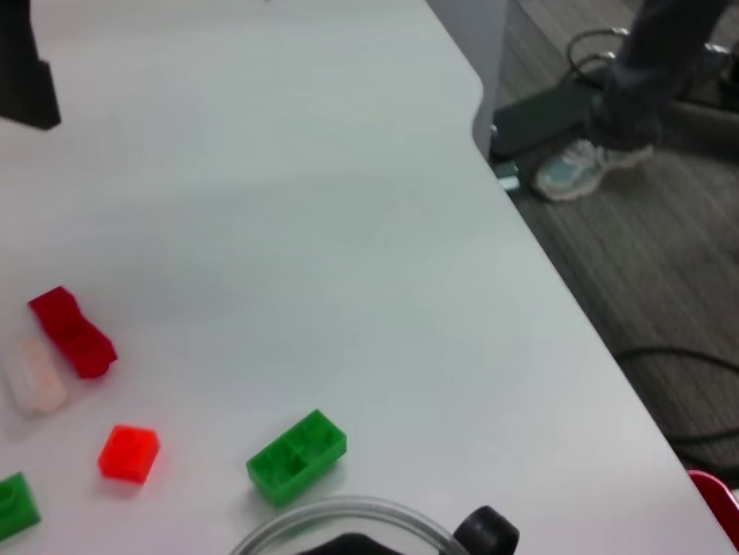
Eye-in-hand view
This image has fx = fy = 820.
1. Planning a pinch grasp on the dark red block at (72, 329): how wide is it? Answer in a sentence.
The true width of the dark red block at (72, 329) is 1.6cm.
